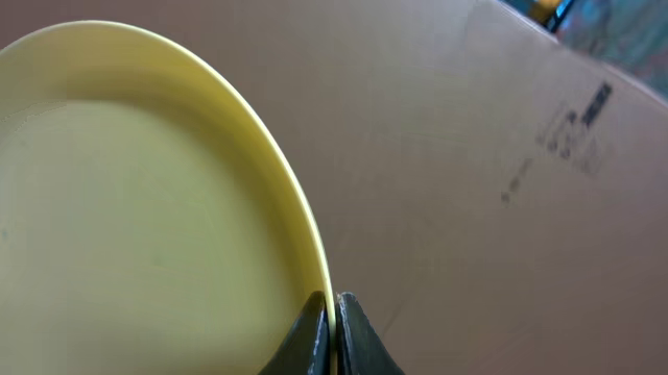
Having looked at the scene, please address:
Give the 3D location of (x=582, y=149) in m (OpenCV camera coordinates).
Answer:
(0.396, -0.058, 0.527)

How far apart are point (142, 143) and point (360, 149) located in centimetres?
40.0

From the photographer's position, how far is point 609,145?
0.527 meters

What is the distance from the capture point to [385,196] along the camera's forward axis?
20.70 inches

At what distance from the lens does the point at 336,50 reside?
1.648 feet

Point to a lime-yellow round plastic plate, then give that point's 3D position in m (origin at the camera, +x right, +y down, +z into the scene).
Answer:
[136, 208], at (-0.082, 0.010, 0.141)

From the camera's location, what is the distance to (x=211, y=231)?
132mm

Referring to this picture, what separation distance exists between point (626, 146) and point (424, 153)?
1.058 ft

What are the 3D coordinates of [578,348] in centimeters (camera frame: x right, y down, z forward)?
(41.6, 27.3, 56.2)

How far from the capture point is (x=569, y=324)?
55.7cm

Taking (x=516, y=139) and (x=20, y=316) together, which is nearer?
(x=20, y=316)

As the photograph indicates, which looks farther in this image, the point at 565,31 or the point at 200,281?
the point at 565,31

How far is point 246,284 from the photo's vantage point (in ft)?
0.420

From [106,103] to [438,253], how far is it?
0.498 meters

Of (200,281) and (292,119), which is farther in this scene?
(292,119)

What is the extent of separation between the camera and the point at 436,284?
54.3 centimetres

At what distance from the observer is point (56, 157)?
0.147 metres

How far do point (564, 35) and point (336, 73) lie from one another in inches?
97.71
